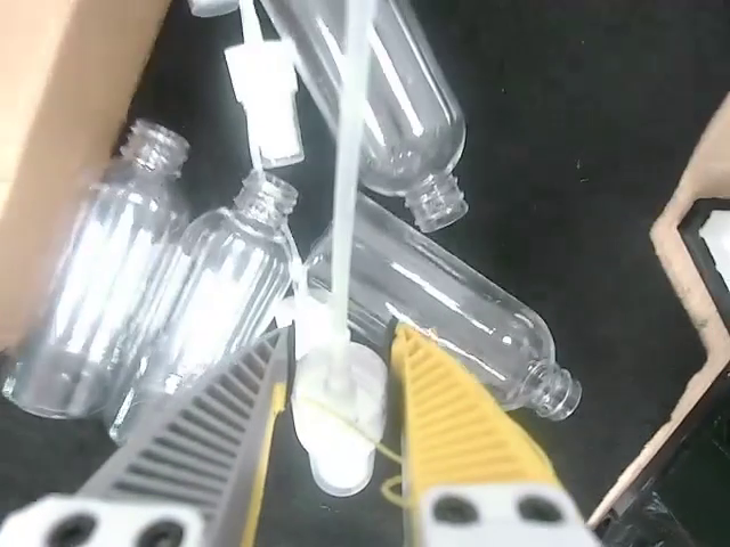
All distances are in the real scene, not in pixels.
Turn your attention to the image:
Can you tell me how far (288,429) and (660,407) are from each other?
158mm

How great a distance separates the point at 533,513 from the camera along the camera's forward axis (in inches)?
2.98

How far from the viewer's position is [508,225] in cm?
20.6

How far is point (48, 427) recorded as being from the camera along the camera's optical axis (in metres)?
0.248

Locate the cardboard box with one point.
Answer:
(69, 103)

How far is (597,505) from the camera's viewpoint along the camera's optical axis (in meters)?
0.227

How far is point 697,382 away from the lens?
0.695 ft

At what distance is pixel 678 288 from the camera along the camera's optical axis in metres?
0.205

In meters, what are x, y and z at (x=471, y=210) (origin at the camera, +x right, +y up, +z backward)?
(0.047, 0.022, -0.206)

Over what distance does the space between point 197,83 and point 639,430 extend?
0.754 feet

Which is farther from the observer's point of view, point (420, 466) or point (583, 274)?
point (583, 274)

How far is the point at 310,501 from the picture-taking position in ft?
0.785

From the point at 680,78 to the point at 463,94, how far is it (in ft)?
0.255

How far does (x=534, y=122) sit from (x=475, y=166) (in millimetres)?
27

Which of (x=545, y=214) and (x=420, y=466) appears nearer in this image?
(x=420, y=466)

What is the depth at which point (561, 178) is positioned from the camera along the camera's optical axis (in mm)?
201

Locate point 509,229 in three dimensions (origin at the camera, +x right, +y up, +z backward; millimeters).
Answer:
(62, 15, -206)
